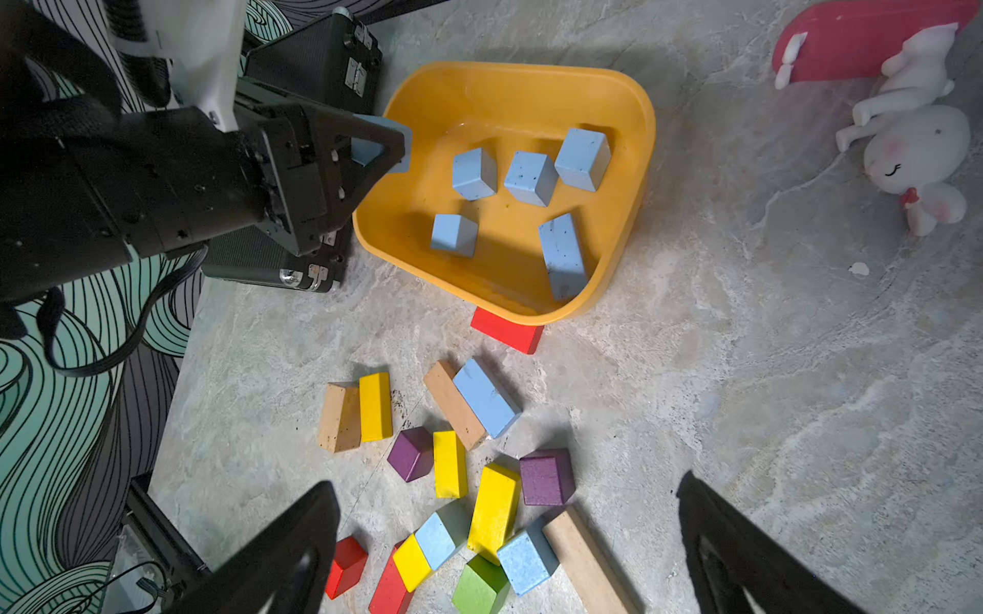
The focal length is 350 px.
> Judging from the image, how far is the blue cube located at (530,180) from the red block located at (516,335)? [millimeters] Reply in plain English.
It comes to 117 millimetres.
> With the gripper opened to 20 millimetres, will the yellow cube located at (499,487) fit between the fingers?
No
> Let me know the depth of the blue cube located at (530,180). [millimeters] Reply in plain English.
Approximately 275 millimetres.
